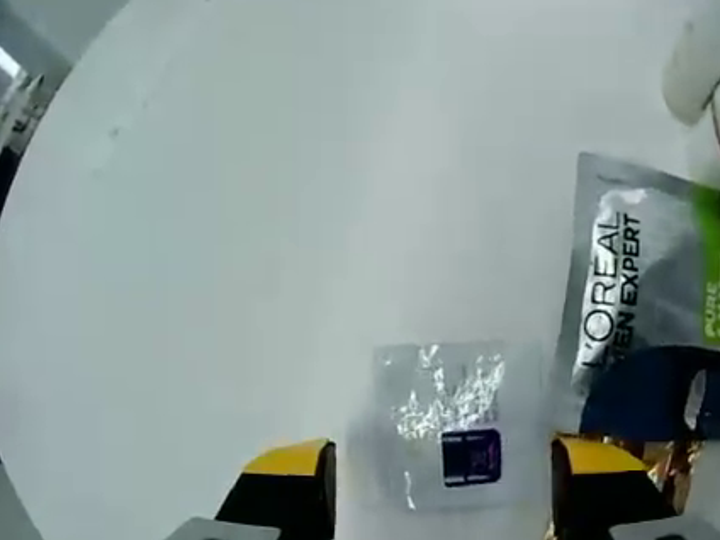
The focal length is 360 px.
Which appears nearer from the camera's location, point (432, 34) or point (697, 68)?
point (697, 68)

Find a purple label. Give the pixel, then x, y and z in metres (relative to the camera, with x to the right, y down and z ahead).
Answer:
(472, 459), at (0.039, 0.070, 0.114)

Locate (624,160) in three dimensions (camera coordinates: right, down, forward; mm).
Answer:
(114, -52, 124)

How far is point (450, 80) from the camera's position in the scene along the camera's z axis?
0.532 feet

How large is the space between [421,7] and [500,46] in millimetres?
67

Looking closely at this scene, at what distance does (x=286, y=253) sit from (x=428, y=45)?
0.139m

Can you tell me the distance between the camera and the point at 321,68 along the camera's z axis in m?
0.192

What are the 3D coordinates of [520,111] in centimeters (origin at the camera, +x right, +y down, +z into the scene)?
(7.2, -7.7, 14.6)

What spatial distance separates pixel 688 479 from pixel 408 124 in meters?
0.205

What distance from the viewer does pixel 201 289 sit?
17.4 centimetres

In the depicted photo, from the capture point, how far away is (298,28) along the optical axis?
0.217 m

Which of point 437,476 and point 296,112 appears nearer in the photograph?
point 437,476

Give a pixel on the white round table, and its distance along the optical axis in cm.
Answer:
[279, 128], 18.7 cm

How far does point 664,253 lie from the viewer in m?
0.106

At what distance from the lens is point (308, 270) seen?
15.6cm

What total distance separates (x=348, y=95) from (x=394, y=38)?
0.052 meters

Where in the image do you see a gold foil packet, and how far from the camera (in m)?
[675,462], 0.085 m

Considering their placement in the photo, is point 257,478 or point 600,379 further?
point 600,379

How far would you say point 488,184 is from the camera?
141 millimetres

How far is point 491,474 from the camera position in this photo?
4.35 inches
